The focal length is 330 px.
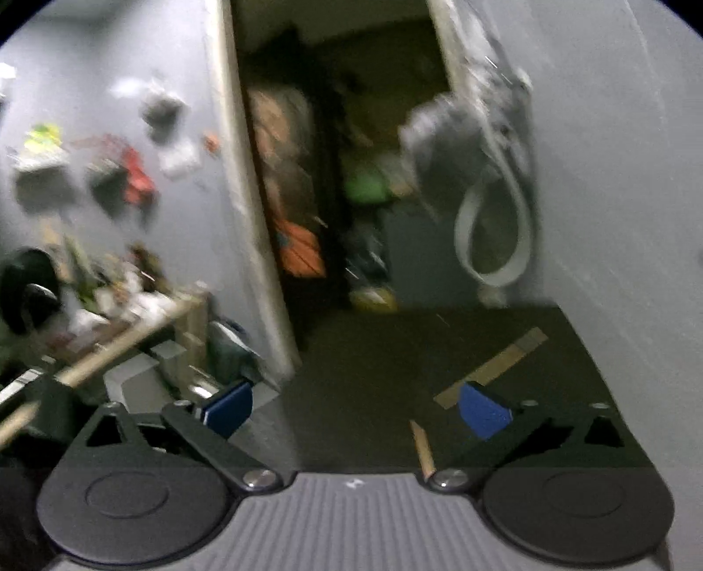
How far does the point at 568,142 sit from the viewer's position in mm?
385

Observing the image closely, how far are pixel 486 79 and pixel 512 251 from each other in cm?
44.9

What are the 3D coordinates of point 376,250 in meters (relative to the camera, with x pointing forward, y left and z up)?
(1.978, -0.116, 0.338)

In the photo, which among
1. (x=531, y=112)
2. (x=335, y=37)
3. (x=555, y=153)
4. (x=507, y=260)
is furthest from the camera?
(x=335, y=37)

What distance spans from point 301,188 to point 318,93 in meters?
0.62

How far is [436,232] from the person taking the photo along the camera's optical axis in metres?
1.20

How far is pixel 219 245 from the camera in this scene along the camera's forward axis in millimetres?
1066

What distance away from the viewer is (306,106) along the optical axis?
5.046ft

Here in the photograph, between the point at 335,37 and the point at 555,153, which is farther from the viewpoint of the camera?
the point at 335,37

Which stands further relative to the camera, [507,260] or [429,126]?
[507,260]

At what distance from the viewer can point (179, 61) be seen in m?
0.82

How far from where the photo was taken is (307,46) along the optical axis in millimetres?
1717

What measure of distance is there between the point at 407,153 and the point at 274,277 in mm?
659

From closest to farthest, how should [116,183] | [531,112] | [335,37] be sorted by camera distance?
[531,112]
[116,183]
[335,37]

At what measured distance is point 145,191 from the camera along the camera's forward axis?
40.24 inches

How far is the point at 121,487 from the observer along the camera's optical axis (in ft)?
0.12

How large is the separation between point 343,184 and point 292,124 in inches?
21.98

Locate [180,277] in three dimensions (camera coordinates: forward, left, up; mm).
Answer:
(1169, 707, 112)

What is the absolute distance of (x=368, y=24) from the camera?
1.56 meters

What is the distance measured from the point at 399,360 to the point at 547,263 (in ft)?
1.43

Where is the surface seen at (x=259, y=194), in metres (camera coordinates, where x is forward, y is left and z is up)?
(1.034, 0.336, 0.380)

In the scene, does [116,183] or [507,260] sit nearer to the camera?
[507,260]

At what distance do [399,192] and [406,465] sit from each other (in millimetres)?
1984
